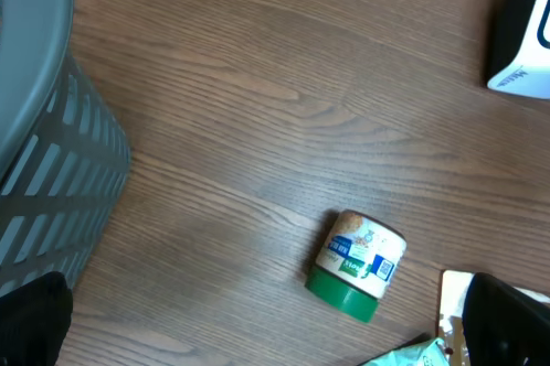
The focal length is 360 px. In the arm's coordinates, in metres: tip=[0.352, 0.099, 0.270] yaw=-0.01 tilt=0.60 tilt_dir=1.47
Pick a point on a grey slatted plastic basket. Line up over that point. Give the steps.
Grey slatted plastic basket: at (42, 183)
Spot straight below the gripper: (232, 237)
Error right in the picture: about -0.093 m
Error up in the picture: about 0.035 m
Picture right, in the arm's axes = (cos(yaw), sin(yaw)) = (cos(-0.01), sin(-0.01)) = (1.000, -0.010)
Picture up, in the arm's axes = (-sin(yaw), cos(yaw)) = (0.010, 1.000)
Move = error right * picture right + error up * picture up = -0.093 * (1.000, -0.010) + 0.035 * (0.010, 1.000) = (-0.093, 0.036) m
Goal = tip + move = (0.352, 0.099) + (-0.093, 0.036) = (0.259, 0.135) m
Distance to move = sqrt((-0.093)^2 + 0.036^2) = 0.100 m
Lined up to begin with (within 0.02 m)? 0.100 >= 0.02, so no
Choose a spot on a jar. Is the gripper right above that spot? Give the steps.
Jar: at (353, 268)
Spot straight below the gripper: (232, 237)
Error right in the picture: about 0.103 m
Error up in the picture: about -0.021 m
Picture right, in the arm's axes = (cos(yaw), sin(yaw)) = (cos(-0.01), sin(-0.01)) = (1.000, -0.010)
Picture up, in the arm's axes = (-sin(yaw), cos(yaw)) = (0.010, 1.000)
Move = error right * picture right + error up * picture up = 0.103 * (1.000, -0.010) + (-0.021) * (0.010, 1.000) = (0.103, -0.022) m
Goal = tip + move = (0.352, 0.099) + (0.103, -0.022) = (0.455, 0.077) m
Distance to move = sqrt(0.103^2 + (-0.022)^2) = 0.105 m
Lined up (within 0.02 m)? 0.105 >= 0.02, so no
